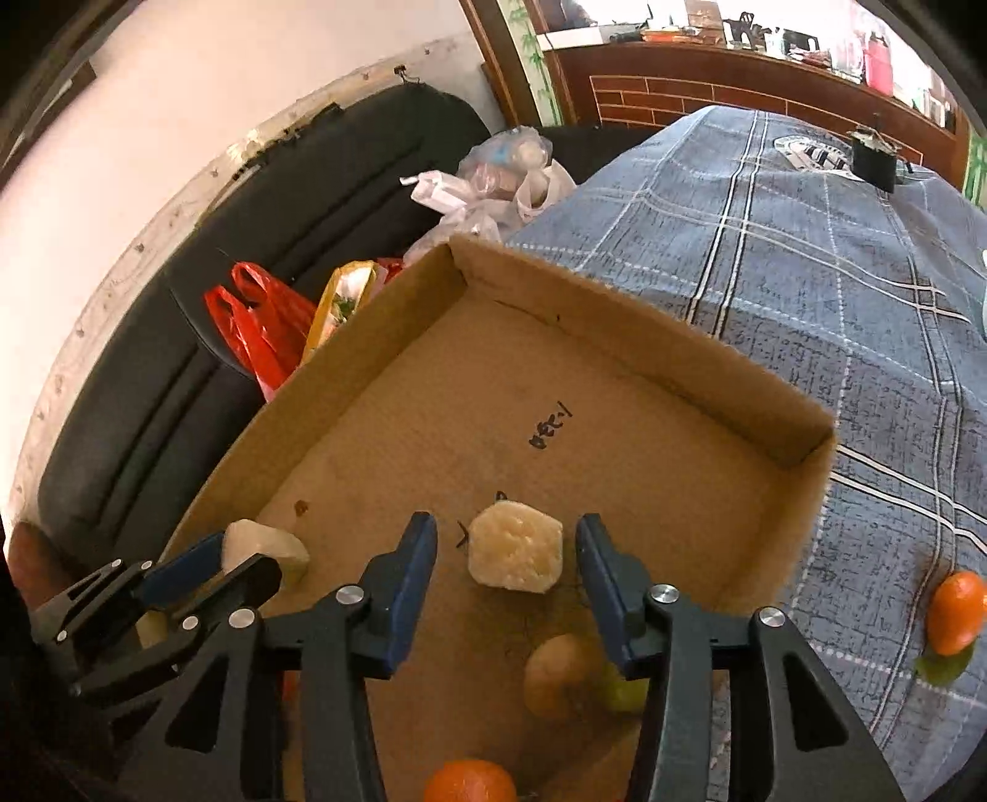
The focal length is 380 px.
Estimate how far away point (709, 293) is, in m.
0.17
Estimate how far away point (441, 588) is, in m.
0.14
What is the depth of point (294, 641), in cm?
6.3
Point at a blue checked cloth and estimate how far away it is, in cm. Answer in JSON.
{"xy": [694, 232], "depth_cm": 20.0}
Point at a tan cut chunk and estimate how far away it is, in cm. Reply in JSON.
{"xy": [516, 544], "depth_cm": 11.2}
